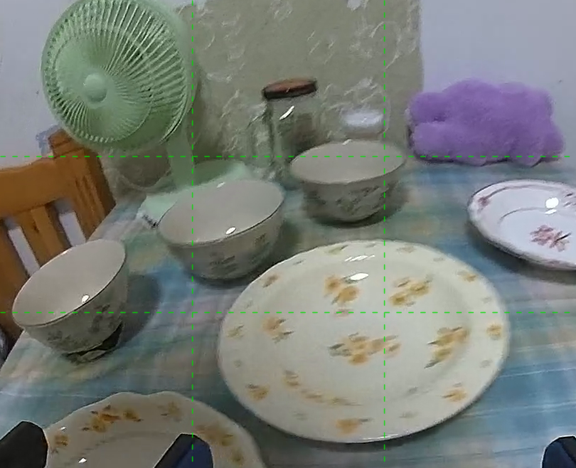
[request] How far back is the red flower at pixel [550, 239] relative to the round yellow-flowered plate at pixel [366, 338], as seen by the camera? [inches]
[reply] 2.7
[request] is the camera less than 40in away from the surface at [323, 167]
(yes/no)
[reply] yes
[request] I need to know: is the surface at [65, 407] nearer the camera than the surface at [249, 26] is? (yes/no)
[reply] yes
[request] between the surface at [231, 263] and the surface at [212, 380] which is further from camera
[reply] surface at [231, 263]
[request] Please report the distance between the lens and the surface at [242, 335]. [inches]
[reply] 12.3
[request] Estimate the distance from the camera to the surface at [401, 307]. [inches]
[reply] 13.5
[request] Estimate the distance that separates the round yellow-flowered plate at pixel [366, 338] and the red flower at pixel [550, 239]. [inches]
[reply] 9.2
